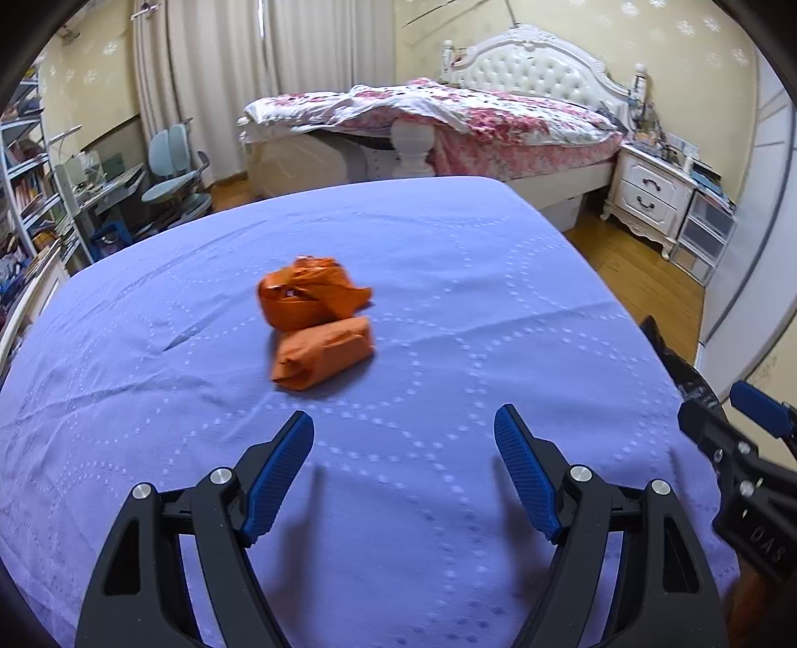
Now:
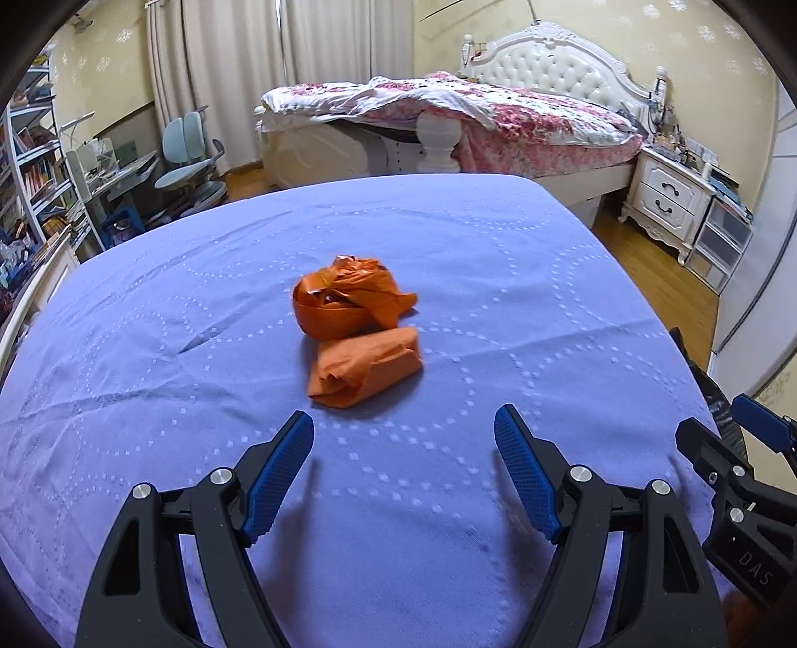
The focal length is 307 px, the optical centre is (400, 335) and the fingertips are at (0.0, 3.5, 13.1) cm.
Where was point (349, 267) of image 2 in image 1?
[307, 265]
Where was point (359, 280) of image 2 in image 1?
[314, 276]
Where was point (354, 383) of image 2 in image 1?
[309, 366]
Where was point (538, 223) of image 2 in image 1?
[498, 219]
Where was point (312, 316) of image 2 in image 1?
[274, 309]
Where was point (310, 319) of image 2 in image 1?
[273, 312]
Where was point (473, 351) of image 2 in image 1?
[421, 337]
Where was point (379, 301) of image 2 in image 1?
[332, 294]
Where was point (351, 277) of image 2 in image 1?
[307, 273]
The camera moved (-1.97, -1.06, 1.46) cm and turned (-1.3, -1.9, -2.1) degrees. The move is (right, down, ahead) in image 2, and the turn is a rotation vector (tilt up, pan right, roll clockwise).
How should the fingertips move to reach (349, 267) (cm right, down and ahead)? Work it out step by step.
In image 1: (307, 265)
Lens distortion: too large to triangulate
Depth by eye ≈ 14.9 cm
Right of the camera = (x - centre x) · depth / focal length = (349 - 400) · 14.9 / 307 = -2.5 cm
Down from the camera = (y - centre y) · depth / focal length = (267 - 335) · 14.9 / 307 = -3.3 cm
From the fingertips = (right, down, depth) - fingertips = (-2.5, -3.3, 14.9) - (0.0, 3.5, 13.1) = (-2.5, -6.8, 1.8) cm
Would closing now pinch that exact spot? no
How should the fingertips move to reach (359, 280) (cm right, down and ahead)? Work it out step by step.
In image 1: (314, 276)
Lens distortion: too large to triangulate
Depth by eye ≈ 13.8 cm
Right of the camera = (x - centre x) · depth / focal length = (359 - 400) · 13.8 / 307 = -1.8 cm
Down from the camera = (y - centre y) · depth / focal length = (280 - 335) · 13.8 / 307 = -2.5 cm
From the fingertips = (right, down, depth) - fingertips = (-1.8, -2.5, 13.8) - (0.0, 3.5, 13.1) = (-1.8, -6.0, 0.7) cm
Would closing now pinch that exact spot? no
